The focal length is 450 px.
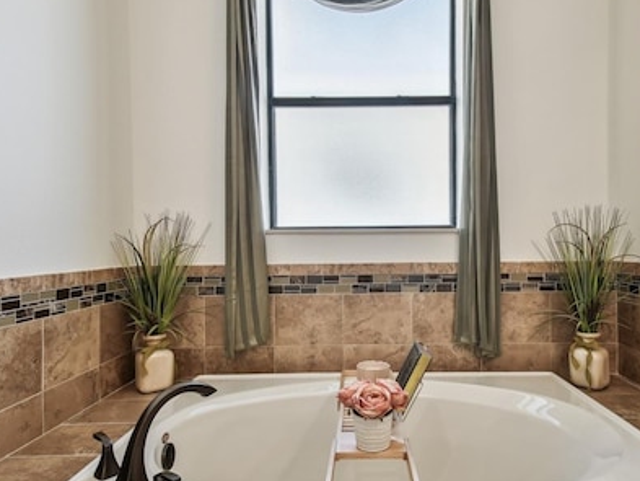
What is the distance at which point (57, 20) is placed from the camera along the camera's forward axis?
1.60 meters

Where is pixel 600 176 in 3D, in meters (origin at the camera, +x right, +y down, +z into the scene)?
(1.26, -0.29, 1.95)

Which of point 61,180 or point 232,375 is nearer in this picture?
point 61,180

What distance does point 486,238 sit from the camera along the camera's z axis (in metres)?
1.88

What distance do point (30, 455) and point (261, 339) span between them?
86 cm

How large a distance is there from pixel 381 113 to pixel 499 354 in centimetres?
123

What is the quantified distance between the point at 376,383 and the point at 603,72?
1.73 metres

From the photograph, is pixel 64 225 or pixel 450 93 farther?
pixel 450 93

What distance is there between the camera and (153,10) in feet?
6.69

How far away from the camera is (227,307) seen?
77.4 inches

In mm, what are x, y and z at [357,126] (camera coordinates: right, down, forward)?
(189, -557, 2181)

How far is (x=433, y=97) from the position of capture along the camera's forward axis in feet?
6.99

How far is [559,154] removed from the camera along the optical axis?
6.42ft

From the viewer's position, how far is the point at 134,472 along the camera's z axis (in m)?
1.08

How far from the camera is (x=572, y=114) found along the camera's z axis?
195 cm

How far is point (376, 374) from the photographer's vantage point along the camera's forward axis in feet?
5.44

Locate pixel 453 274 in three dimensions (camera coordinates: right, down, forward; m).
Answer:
(0.60, 0.15, 1.97)

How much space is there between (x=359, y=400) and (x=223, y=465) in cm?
67

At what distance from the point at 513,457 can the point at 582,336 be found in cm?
56

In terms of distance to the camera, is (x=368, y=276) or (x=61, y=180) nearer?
(x=61, y=180)

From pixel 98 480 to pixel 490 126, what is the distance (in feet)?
5.98
